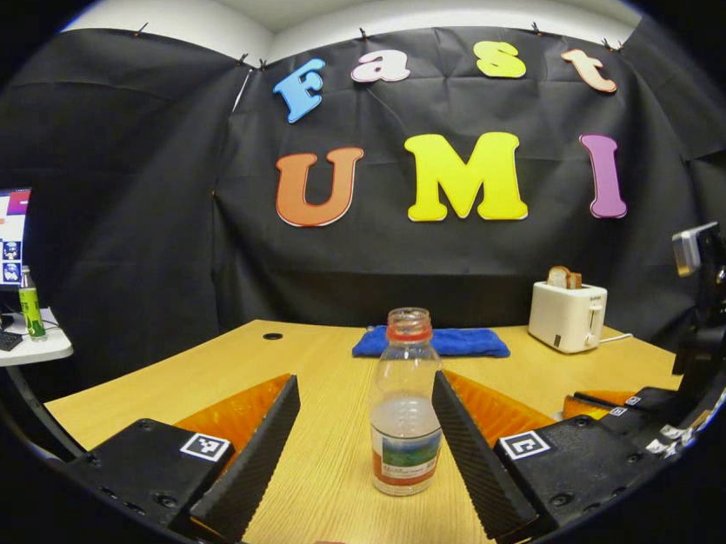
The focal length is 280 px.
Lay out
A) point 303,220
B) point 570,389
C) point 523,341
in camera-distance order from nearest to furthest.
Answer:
point 570,389
point 523,341
point 303,220

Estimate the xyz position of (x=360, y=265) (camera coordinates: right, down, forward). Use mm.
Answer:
(-7, -20, 771)

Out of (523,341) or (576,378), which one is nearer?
(576,378)

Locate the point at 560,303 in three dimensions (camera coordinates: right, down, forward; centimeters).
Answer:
(41.5, 7.9, 47.7)

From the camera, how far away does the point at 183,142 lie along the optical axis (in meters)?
0.728

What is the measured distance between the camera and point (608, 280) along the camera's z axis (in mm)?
605

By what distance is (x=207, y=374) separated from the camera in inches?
16.46

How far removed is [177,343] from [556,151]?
1.377 metres

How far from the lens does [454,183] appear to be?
700 millimetres

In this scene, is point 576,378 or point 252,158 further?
point 252,158

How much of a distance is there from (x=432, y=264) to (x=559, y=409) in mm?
516

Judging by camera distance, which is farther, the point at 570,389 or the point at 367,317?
the point at 367,317

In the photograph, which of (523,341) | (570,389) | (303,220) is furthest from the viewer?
(303,220)

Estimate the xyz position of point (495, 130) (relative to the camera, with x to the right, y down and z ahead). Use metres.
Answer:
(0.391, -0.475, 0.659)

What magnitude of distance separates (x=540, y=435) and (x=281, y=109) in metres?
1.178

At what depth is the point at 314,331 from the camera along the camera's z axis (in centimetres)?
72.0

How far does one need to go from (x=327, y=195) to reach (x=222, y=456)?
82.3 centimetres

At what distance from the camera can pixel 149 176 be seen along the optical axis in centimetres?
64.7

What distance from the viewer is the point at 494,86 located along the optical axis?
25.26 inches

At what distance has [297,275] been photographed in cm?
82.5

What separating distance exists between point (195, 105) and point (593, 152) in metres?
1.401

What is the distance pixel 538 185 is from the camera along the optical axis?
63.4 centimetres

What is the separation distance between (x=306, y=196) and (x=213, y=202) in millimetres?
373
